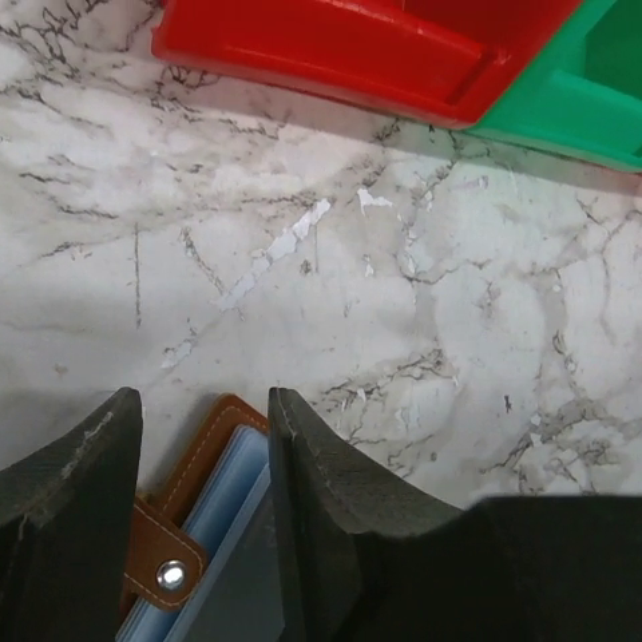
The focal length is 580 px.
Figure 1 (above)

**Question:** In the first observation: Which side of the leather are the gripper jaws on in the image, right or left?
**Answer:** Right.

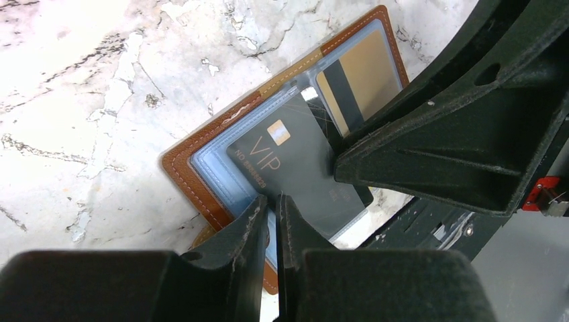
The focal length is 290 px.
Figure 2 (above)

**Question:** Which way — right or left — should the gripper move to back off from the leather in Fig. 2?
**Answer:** Right.

